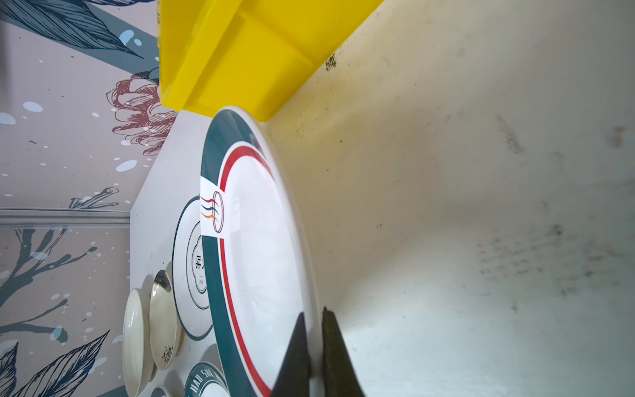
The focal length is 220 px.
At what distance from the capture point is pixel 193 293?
0.344 metres

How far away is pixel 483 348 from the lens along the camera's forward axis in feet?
0.370

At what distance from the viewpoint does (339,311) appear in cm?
17.1

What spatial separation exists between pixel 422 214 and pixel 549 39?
9.7cm

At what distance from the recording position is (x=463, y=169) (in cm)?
12.4

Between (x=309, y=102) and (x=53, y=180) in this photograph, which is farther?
(x=53, y=180)

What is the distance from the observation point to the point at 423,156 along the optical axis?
0.455ft

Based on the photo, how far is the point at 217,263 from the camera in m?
0.220

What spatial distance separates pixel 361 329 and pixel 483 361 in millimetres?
70

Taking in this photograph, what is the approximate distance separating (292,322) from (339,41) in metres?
0.205

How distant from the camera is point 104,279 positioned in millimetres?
683

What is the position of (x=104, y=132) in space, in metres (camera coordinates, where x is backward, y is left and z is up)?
(-0.491, 0.467, 0.129)

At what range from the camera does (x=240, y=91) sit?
210 mm

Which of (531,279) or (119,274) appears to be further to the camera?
(119,274)

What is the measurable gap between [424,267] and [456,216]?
0.034m

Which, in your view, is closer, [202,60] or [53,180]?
[202,60]

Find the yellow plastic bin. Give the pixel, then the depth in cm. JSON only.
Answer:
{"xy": [240, 62], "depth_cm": 18.1}

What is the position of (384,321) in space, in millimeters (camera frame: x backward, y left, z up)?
(-147, -45, -78)
